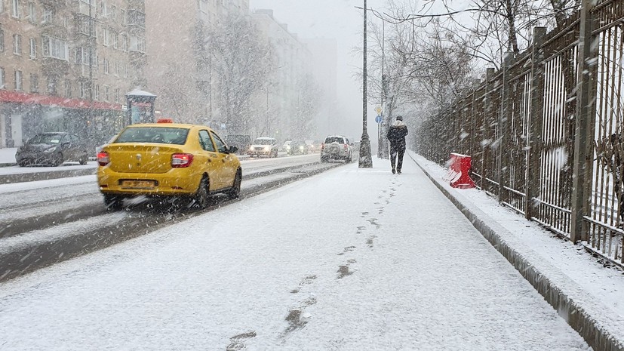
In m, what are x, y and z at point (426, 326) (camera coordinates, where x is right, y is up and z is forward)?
(0.69, -0.91, 3.37)

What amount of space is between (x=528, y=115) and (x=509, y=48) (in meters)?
6.86

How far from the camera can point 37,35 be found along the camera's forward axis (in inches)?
1641

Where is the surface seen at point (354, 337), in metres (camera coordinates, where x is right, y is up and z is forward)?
(0.24, -0.92, 3.17)

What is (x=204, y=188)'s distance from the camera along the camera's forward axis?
9.46m

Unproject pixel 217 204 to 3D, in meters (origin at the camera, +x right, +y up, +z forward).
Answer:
(-1.73, -0.53, 10.20)

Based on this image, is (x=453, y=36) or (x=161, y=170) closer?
(x=161, y=170)

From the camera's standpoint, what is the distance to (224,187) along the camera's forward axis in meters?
10.6

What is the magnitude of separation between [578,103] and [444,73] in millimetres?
16825

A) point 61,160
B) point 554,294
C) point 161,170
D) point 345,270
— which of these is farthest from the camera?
point 61,160

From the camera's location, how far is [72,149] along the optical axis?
80.7 feet

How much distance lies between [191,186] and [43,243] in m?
3.01

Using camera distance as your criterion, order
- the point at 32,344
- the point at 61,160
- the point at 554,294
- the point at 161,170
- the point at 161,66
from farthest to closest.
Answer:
the point at 161,66
the point at 61,160
the point at 161,170
the point at 554,294
the point at 32,344

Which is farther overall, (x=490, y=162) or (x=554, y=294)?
(x=490, y=162)

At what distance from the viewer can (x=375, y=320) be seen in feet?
11.4

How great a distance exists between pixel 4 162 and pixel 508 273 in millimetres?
24932

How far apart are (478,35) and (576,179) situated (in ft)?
22.8

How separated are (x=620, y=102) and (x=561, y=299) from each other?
189 centimetres

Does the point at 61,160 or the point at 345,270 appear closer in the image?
the point at 345,270

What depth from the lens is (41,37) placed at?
138 feet

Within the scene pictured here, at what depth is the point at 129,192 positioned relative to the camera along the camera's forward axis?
8.74 meters

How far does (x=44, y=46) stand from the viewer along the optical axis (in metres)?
42.5

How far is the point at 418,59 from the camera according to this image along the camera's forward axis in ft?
63.0
